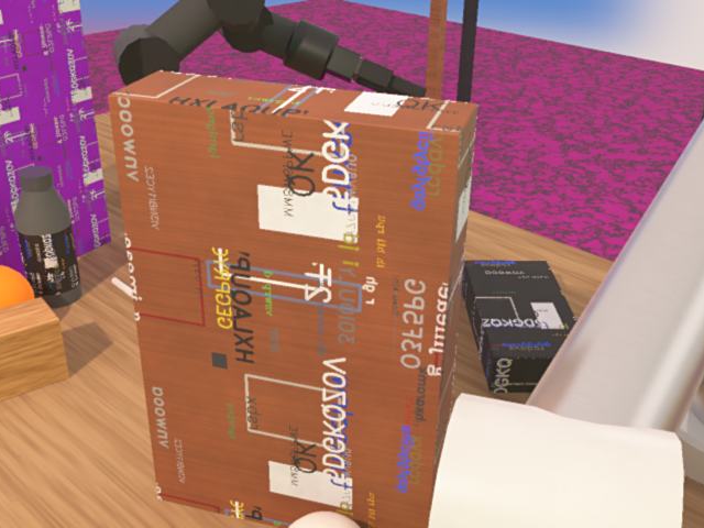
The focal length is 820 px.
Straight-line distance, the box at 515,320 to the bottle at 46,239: 438 mm.
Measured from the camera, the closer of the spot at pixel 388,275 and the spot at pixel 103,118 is the spot at pixel 388,275.
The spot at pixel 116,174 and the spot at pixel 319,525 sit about 760 mm from each other.
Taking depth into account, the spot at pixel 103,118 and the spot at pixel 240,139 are 982 mm apart.
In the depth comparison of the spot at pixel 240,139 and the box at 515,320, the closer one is the spot at pixel 240,139.
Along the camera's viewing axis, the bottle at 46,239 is 769 mm out.
